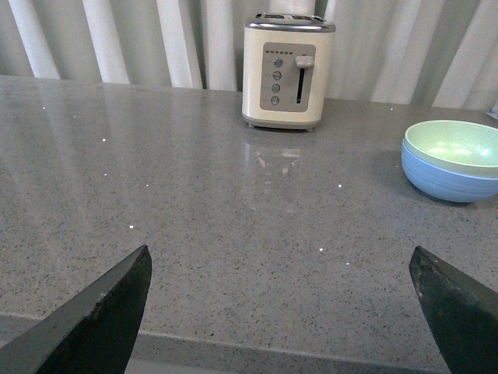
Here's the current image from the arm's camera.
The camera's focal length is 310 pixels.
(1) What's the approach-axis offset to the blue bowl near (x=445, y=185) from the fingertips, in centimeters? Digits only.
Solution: 24.1
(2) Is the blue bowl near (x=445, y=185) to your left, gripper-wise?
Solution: no
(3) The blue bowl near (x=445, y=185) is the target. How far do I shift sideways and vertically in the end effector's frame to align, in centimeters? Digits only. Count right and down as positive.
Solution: (22.4, 10.6)
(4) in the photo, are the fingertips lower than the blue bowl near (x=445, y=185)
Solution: yes
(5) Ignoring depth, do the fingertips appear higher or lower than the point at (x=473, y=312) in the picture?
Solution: higher
